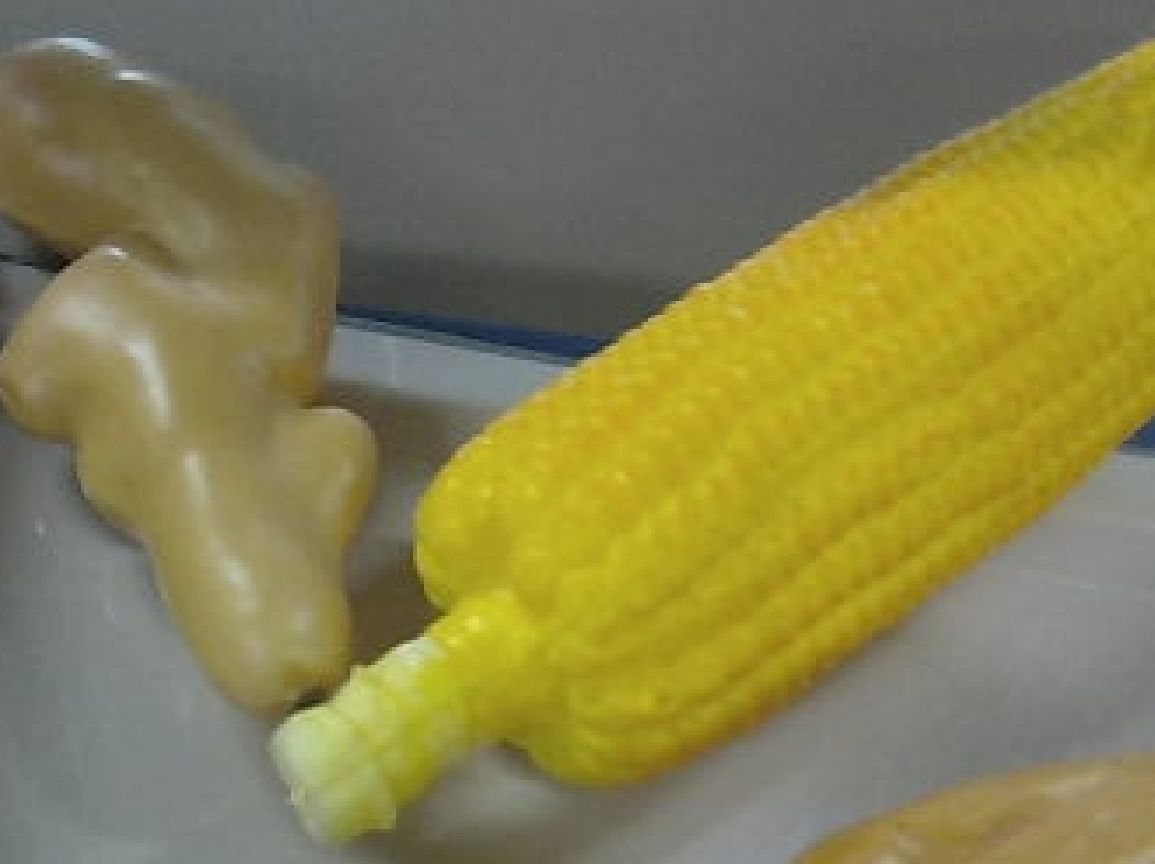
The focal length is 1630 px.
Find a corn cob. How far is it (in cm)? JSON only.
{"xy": [747, 484], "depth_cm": 19.7}
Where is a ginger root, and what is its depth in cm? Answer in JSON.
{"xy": [173, 344], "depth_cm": 22.7}
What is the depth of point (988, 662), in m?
0.235
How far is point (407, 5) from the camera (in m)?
0.313
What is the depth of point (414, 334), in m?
0.270
